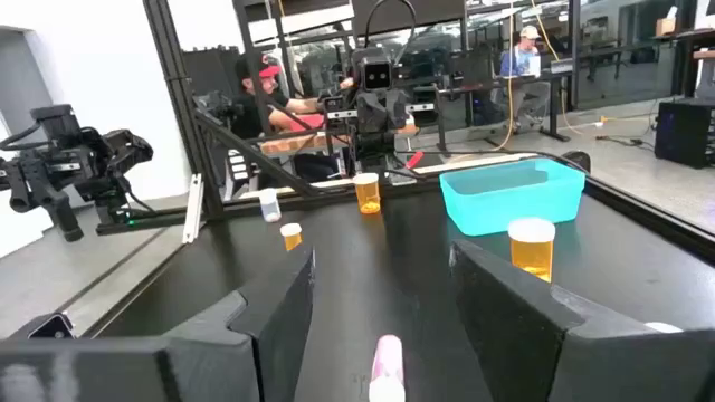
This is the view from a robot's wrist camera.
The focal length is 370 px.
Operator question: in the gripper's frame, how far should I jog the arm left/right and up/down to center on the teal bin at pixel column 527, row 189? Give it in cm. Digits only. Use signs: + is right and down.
[22.4, 10.8]
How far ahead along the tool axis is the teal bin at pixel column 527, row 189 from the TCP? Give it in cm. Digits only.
37.4
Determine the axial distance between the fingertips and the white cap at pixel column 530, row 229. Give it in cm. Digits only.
24.7
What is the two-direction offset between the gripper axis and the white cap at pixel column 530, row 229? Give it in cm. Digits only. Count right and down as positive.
[17.0, 10.8]
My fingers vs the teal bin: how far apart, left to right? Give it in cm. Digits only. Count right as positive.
22.4
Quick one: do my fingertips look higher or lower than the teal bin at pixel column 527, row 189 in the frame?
lower
